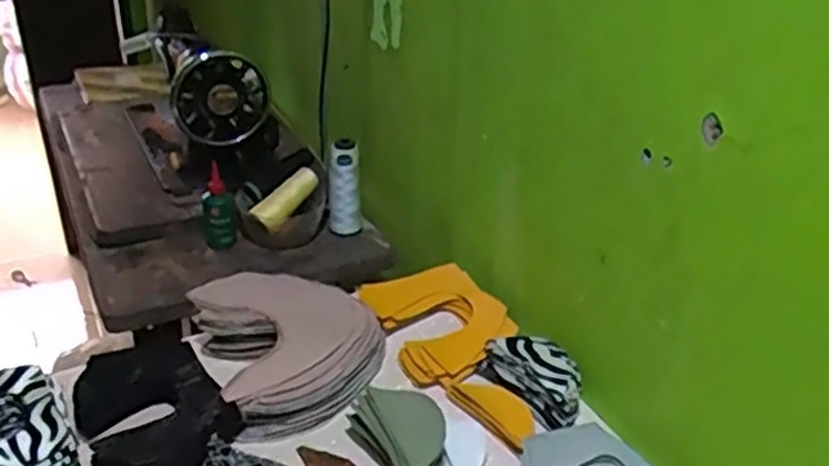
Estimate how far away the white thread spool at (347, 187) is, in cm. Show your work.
Edges: (344, 138), (345, 236)
Physical size ≈ 13.9 cm
Size in the image = √((345 - 344)² + (236 - 138)²) = 98 px
Focal length ≈ 780 px
Distance from the camera = focal length · physical size / size in the image = 780 · 13.9 / 98 = 110.6 cm
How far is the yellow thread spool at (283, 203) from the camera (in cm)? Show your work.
Edges: (259, 222), (315, 174)
Physical size ≈ 10.2 cm
Size in the image = √((315 - 259)² + (222 - 174)²) = 74 px
Distance from the camera = focal length · physical size / size in the image = 780 · 10.2 / 74 = 107.5 cm
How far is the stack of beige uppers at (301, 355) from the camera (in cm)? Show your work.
Edges: (188, 339), (385, 339)
Physical size ≈ 21.2 cm
Size in the image = 385 - 188 = 197 px
Distance from the camera = focal length · physical size / size in the image = 780 · 21.2 / 197 = 83.9 cm
